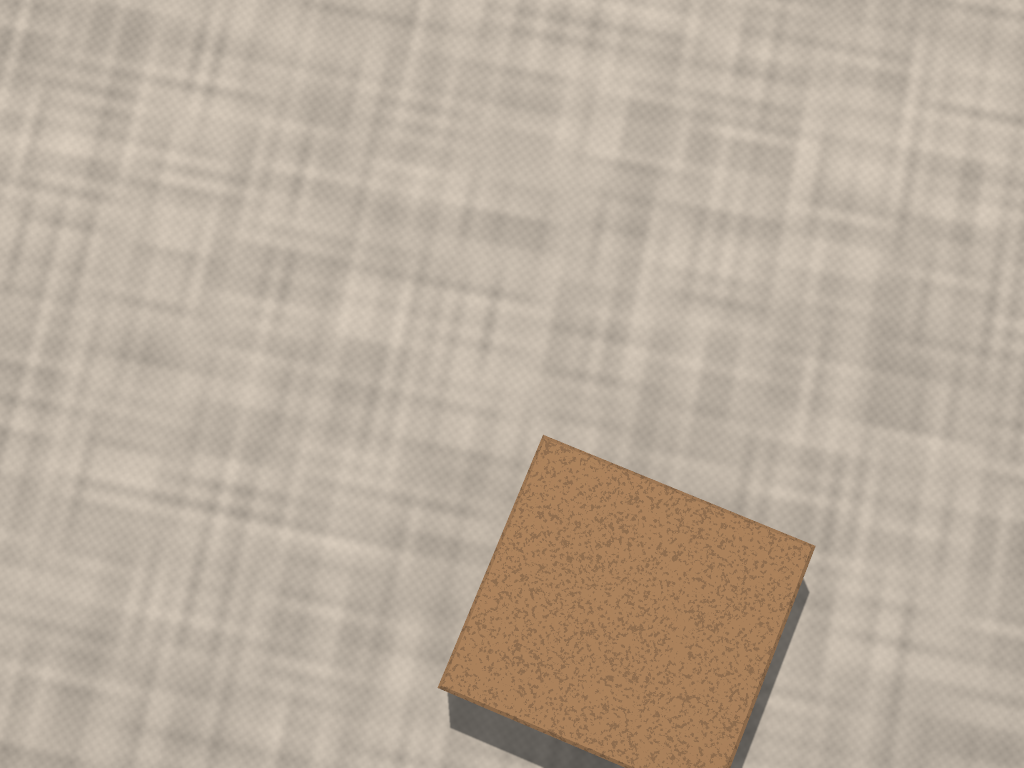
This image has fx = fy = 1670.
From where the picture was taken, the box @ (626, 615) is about 34.9 centimetres away.
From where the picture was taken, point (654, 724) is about 34.5 centimetres away.
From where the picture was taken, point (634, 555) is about 35.2 centimetres away.
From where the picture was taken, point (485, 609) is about 35.0 centimetres away.
